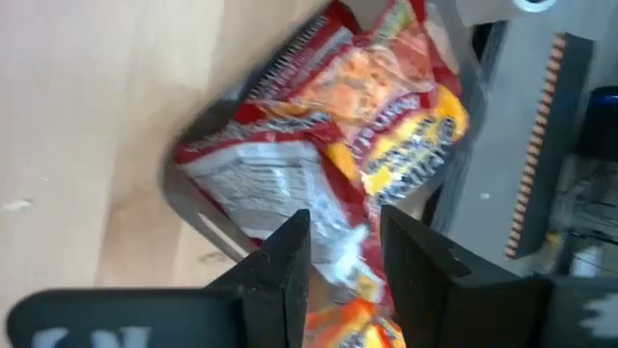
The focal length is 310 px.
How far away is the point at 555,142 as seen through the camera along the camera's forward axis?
2074mm

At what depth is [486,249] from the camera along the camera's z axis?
78.07 inches

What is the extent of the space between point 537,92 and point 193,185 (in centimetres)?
224.7

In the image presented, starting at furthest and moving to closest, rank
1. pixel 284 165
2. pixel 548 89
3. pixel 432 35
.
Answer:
pixel 548 89 → pixel 432 35 → pixel 284 165

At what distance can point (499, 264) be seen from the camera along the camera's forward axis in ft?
6.89

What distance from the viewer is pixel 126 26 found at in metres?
0.17

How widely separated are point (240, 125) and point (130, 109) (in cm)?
7.1

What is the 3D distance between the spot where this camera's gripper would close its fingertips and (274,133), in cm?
6.9

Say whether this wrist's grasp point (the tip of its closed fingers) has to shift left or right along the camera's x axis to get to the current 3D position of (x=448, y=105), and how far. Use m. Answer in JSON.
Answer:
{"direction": "right", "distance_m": 0.081}

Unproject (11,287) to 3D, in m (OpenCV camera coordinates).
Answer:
(-0.171, 0.064, 0.177)

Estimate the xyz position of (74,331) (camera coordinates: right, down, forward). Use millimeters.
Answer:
(-27, 18, 35)

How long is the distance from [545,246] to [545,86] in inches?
47.73

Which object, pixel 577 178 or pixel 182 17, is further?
pixel 577 178

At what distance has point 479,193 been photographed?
1.81 meters

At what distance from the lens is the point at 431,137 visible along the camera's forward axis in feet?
0.65

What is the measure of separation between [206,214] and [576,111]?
2.72 metres

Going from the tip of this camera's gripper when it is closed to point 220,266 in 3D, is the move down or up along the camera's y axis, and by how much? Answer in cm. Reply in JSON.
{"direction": "down", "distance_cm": 5.0}

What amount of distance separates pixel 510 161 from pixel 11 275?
221.2 centimetres

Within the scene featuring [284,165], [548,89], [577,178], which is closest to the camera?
[284,165]

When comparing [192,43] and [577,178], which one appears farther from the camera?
[577,178]

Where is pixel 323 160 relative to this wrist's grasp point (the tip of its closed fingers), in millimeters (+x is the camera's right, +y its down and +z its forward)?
(-4, -25, 45)

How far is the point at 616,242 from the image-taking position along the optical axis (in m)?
2.40

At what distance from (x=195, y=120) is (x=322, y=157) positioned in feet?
0.32

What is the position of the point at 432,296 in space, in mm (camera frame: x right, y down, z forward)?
(26, 25, 64)

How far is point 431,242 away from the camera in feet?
0.26

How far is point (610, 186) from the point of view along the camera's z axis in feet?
8.06
